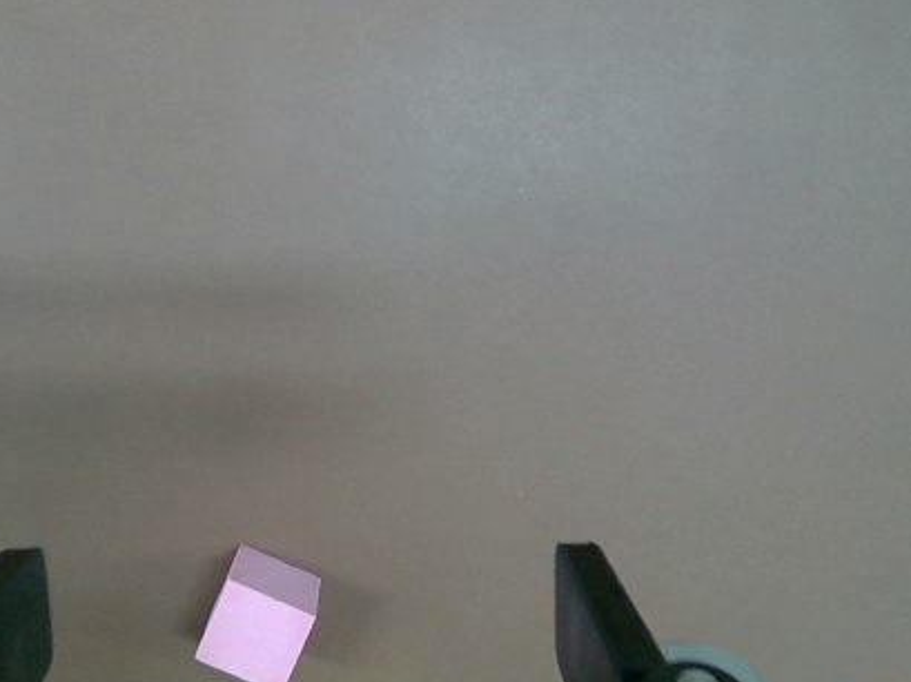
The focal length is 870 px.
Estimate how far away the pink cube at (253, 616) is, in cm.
56.2
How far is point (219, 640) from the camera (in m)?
0.566
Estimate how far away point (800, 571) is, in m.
0.611
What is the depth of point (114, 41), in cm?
59.4
